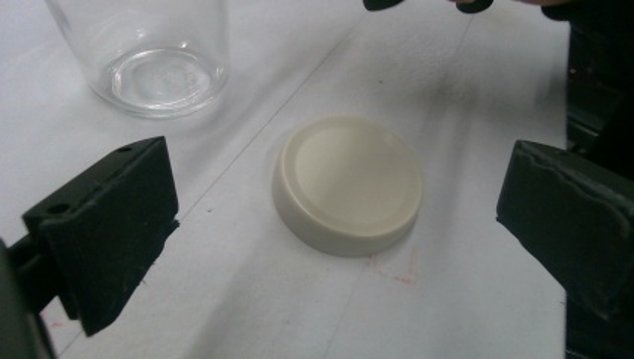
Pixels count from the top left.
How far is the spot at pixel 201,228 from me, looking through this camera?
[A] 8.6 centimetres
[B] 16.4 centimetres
B
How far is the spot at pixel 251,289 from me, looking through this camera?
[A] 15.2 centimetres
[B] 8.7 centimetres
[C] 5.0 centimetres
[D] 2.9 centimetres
A
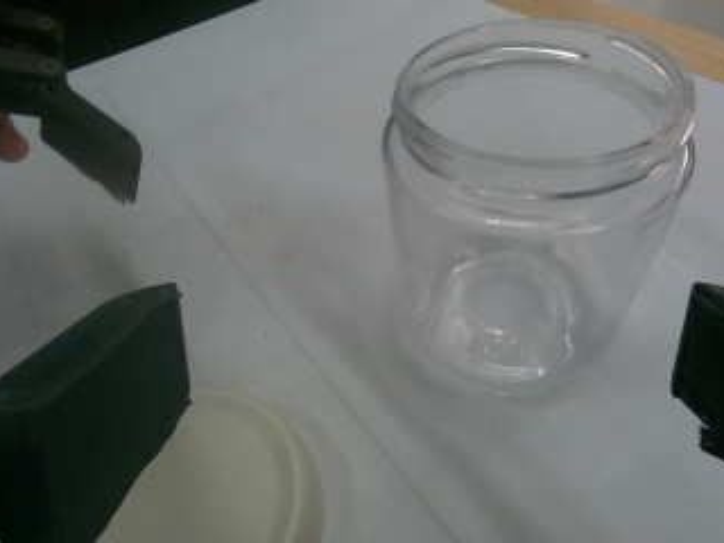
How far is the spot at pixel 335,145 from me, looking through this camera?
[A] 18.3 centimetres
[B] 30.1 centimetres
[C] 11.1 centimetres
B
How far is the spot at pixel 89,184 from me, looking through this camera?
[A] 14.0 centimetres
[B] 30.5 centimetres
B
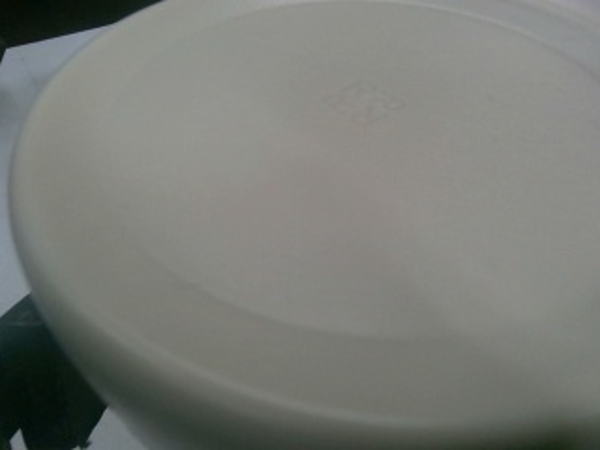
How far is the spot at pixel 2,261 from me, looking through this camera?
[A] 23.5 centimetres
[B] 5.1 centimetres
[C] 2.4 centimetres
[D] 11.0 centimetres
A
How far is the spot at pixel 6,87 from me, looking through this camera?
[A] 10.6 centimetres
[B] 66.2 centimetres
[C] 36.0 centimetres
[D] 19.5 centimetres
C
